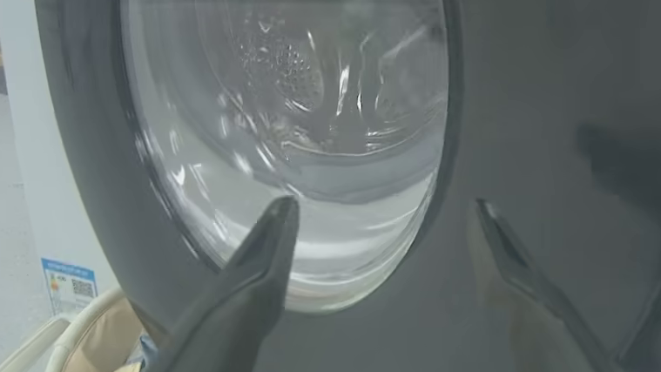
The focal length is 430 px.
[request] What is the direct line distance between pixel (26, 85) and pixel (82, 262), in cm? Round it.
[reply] approx. 23 cm
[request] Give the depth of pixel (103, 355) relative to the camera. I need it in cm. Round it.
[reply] approx. 46 cm
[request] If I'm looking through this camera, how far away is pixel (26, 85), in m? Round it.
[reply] approx. 0.45 m
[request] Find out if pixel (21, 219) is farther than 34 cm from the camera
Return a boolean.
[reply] true
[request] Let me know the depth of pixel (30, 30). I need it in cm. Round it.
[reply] approx. 42 cm
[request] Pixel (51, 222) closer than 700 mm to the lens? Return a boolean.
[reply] true
